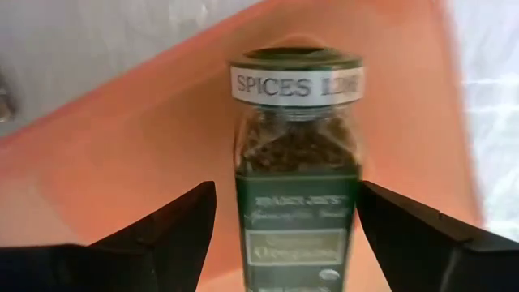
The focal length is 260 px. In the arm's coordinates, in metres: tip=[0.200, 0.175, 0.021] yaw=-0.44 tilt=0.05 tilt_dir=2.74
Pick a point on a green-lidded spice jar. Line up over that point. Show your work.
Green-lidded spice jar: at (296, 154)
Going straight down, the gripper lands at: (288, 191)
Offset right in the picture ≈ 0.001 m
Offset up in the picture ≈ 0.024 m
Picture right, in the arm's axes = (cos(yaw), sin(yaw)) = (cos(-0.44), sin(-0.44)) = (0.905, -0.426)
Picture up, in the arm's axes = (-sin(yaw), cos(yaw)) = (0.426, 0.905)
Move = offset right * picture right + offset up * picture up = 0.001 * (0.905, -0.426) + 0.024 * (0.426, 0.905) = (0.011, 0.021) m
Target = tip + move = (0.200, 0.175) + (0.011, 0.021) = (0.211, 0.196) m
Length of the move = sqrt(0.011^2 + 0.021^2) = 0.024 m
Lined up before moving (within 0.02 m)? 0.024 >= 0.02, so no
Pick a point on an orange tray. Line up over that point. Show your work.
Orange tray: at (146, 139)
Going straight down, the gripper lands at: (288, 191)
Offset right in the picture ≈ -0.073 m
Offset up in the picture ≈ 0.012 m
Picture right, in the arm's axes = (cos(yaw), sin(yaw)) = (cos(-0.44), sin(-0.44)) = (0.905, -0.426)
Picture up, in the arm's axes = (-sin(yaw), cos(yaw)) = (0.426, 0.905)
Move = offset right * picture right + offset up * picture up = -0.073 * (0.905, -0.426) + 0.012 * (0.426, 0.905) = (-0.061, 0.042) m
Target = tip + move = (0.200, 0.175) + (-0.061, 0.042) = (0.139, 0.217) m
Length of the move = sqrt((-0.061)^2 + 0.042^2) = 0.074 m
Lined up before moving (within 0.02 m)? 0.074 >= 0.02, so no
